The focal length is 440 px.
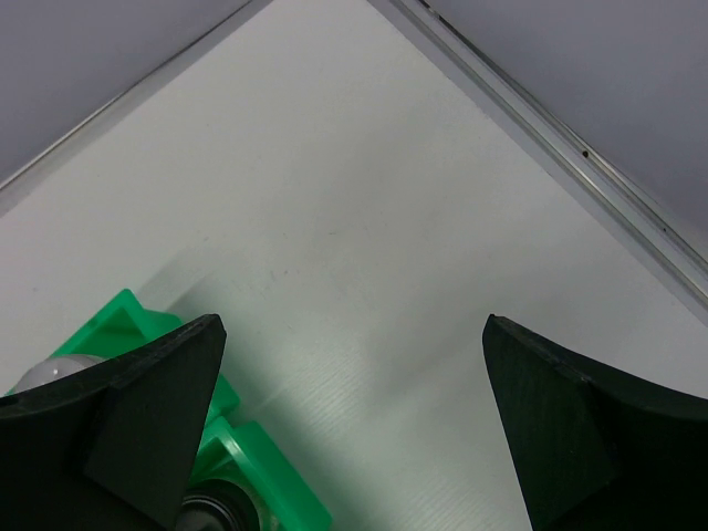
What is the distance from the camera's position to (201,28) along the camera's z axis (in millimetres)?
470

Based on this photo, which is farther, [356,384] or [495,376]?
[356,384]

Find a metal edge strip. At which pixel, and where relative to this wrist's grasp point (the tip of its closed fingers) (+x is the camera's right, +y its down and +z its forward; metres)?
(574,144), offset (0.219, -0.137, 0.272)

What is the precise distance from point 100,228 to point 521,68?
44.7cm

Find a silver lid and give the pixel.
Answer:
[51, 375]

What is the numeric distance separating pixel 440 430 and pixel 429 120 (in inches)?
10.82

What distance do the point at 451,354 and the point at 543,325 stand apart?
0.258ft

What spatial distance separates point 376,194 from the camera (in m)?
0.397

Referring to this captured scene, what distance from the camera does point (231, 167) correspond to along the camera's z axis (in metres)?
0.422

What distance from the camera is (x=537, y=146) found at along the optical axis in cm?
41.1

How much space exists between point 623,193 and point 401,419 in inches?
11.46

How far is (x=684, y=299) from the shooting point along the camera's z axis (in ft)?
1.168

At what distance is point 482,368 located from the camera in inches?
13.94

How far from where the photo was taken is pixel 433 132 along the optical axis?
404mm

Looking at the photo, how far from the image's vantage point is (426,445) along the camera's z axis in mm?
347

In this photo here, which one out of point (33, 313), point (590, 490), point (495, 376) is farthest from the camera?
point (33, 313)

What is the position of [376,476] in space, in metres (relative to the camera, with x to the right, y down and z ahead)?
(0.021, 0.170, 0.347)

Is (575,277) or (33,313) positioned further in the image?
(33,313)

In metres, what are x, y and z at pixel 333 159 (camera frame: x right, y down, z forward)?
(-0.016, -0.098, 0.410)
